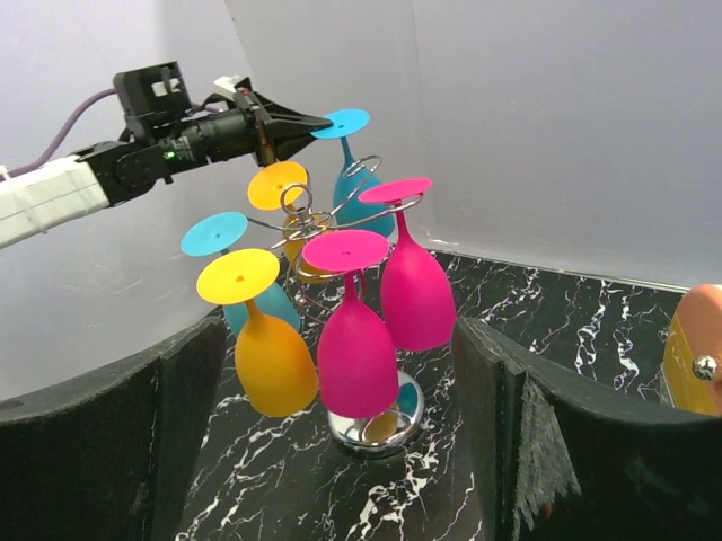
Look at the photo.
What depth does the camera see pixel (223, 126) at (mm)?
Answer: 517
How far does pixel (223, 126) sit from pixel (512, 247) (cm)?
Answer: 58.0
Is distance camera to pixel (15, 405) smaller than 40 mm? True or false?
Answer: false
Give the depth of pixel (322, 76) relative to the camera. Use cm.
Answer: 89.4
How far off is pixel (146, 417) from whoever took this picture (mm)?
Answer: 92
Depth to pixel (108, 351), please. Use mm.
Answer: 855
